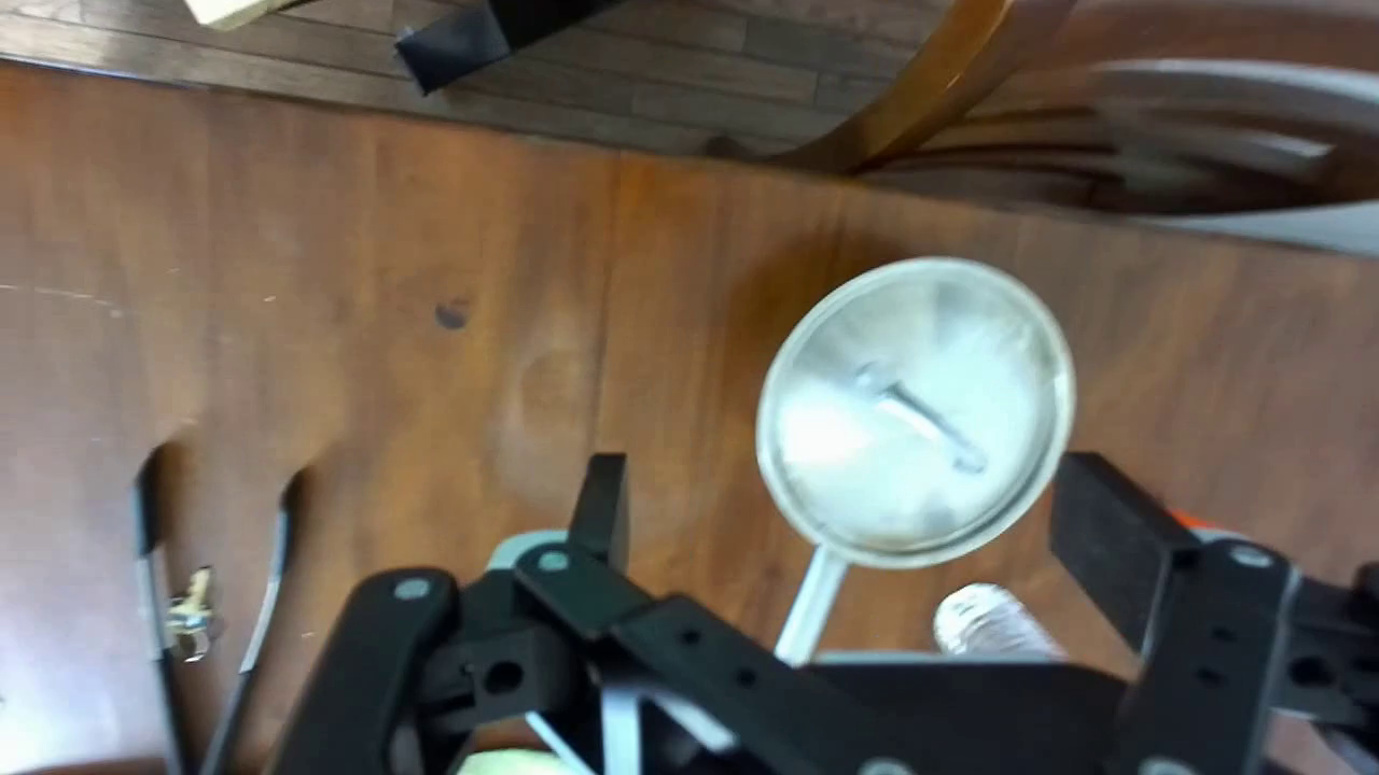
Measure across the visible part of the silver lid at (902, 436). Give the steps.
Real size ≈ 19.3 cm
Opposite edges: (842, 555), (990, 267)
Size in pixels = √((990 - 842)² + (555 - 267)²) = 324 px
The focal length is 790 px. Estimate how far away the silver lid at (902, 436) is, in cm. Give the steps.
Distance from the camera = focal length · real size / size in pixels = 790 · 19.3 / 324 = 47.1 cm
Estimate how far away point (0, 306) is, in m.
0.47
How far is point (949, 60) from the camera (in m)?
0.38
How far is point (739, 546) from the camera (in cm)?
57.9
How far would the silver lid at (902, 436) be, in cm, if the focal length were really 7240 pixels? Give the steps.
Distance from the camera = focal length · real size / size in pixels = 7240 · 19.3 / 324 = 431.3 cm
